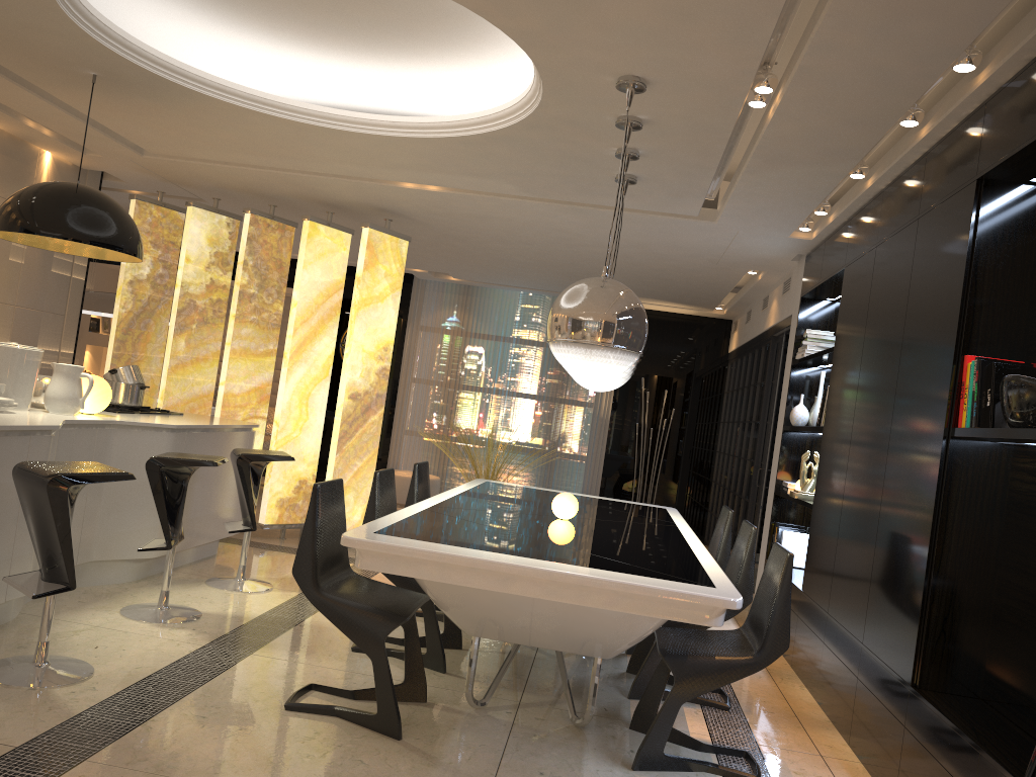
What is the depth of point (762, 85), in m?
3.696
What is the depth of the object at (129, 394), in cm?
568.0
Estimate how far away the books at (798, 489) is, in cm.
614.4
